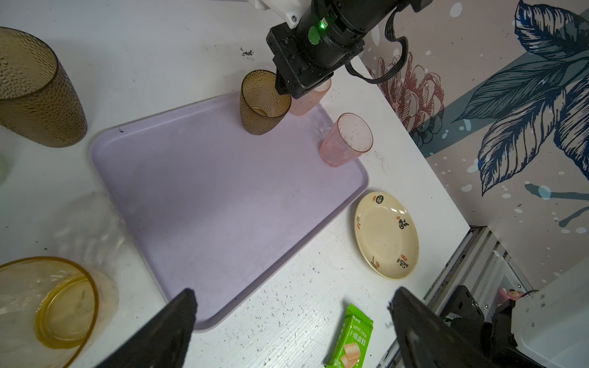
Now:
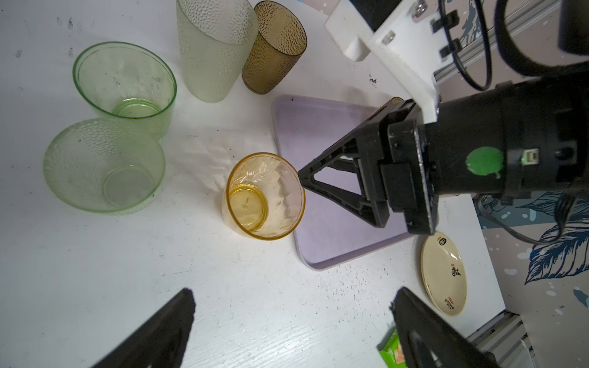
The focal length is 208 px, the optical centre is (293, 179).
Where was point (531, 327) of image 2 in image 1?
[501, 232]
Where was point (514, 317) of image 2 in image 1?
[483, 230]
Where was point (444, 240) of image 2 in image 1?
[380, 197]
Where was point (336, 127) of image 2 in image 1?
[204, 134]
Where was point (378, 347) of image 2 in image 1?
[325, 361]
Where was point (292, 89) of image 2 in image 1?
[122, 116]
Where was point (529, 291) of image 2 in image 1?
[487, 200]
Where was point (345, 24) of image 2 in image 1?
out of view
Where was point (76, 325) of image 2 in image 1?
out of view
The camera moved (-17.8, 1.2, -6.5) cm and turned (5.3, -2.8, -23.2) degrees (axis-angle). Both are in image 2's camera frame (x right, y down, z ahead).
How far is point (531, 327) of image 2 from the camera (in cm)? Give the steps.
Same point in image 1: (501, 232)
Lens distortion: small, but non-square pixels can throw off triangulation
Depth by eye ≈ 54.6 cm
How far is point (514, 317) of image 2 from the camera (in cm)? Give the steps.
Same point in image 1: (483, 230)
Lens distortion: small, but non-square pixels can throw off triangulation
Depth by eye ≈ 55.9 cm
